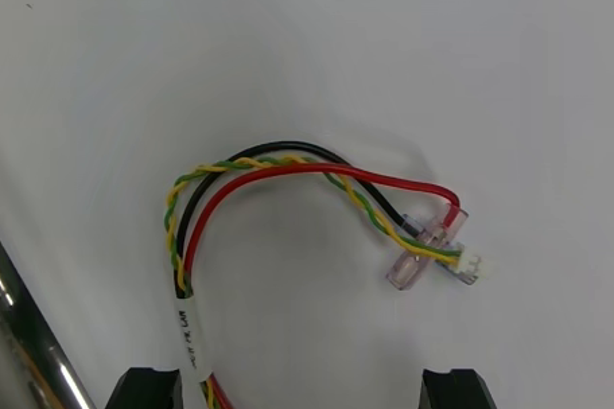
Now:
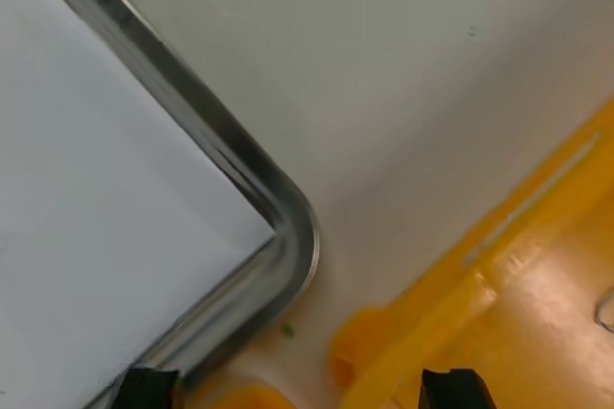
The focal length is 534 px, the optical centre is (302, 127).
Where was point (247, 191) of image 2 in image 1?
out of view
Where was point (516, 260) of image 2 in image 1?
out of view
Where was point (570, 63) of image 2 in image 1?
out of view
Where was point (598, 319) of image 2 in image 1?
out of view
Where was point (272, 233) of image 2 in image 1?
out of view
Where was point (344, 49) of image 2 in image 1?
out of view
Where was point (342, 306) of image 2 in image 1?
out of view
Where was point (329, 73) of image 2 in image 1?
out of view
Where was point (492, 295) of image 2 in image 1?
out of view
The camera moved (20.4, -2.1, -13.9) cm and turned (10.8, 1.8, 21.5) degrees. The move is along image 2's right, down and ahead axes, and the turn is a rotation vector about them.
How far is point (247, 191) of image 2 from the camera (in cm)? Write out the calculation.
Match in image 1: out of view, so can't triangulate
Estimated depth ≈ 27.3 cm
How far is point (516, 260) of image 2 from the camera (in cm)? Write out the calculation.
Match in image 1: out of view, so can't triangulate
Estimated depth ≈ 22.8 cm
